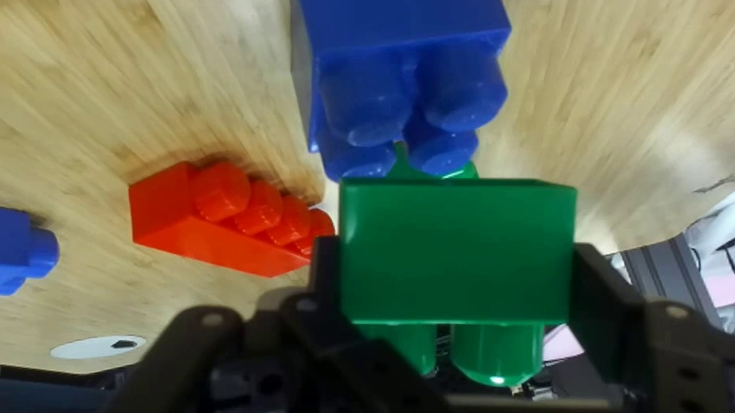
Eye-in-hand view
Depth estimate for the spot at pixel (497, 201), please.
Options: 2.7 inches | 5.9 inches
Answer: 5.9 inches
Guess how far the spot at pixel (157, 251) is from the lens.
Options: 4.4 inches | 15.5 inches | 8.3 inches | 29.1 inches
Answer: 15.5 inches
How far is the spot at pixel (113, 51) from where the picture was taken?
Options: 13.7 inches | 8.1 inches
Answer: 8.1 inches
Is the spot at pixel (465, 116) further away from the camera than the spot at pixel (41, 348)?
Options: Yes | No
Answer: No
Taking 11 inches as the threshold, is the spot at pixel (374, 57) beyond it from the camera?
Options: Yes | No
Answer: No
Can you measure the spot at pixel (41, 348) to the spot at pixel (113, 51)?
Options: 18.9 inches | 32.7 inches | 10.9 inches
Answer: 18.9 inches
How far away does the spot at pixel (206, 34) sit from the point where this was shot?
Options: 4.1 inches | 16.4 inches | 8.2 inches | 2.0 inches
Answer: 8.2 inches
